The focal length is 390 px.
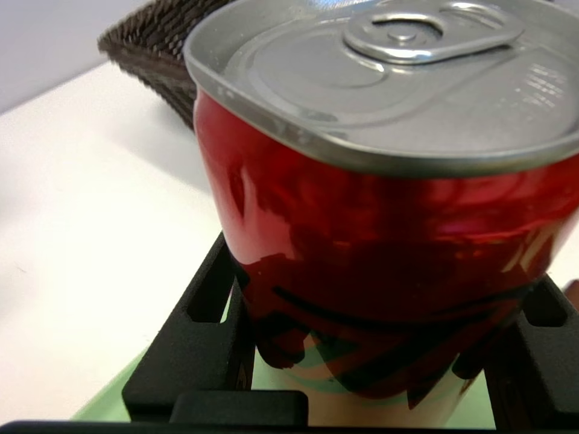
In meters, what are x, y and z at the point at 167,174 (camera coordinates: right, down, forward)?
(-0.108, -0.038, 0.360)

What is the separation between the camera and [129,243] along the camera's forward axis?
30.7cm

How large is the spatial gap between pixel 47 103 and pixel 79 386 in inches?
15.87

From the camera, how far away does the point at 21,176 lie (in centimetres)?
40.4

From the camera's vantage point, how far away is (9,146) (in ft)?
1.474

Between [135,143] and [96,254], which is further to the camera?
[135,143]

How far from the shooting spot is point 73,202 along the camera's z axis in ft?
1.174

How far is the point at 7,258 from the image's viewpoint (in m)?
0.323

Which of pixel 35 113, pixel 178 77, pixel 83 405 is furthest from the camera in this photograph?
pixel 35 113

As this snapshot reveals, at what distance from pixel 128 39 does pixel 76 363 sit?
24.8 centimetres

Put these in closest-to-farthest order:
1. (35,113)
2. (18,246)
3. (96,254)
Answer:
1. (96,254)
2. (18,246)
3. (35,113)

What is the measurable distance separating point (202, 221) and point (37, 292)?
12.2 centimetres

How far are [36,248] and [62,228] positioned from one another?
0.023 meters

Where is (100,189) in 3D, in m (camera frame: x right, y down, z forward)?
(-0.166, -0.024, 0.363)

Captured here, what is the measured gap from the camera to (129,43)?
32.7cm

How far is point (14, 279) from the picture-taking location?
0.999 ft

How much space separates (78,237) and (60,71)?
31.3 centimetres

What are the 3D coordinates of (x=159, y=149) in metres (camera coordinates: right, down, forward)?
(-0.124, -0.065, 0.391)

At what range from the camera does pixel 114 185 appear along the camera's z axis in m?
0.364

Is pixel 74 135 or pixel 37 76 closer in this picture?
pixel 74 135

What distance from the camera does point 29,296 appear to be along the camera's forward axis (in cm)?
29.0

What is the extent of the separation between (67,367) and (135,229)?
10.9 cm
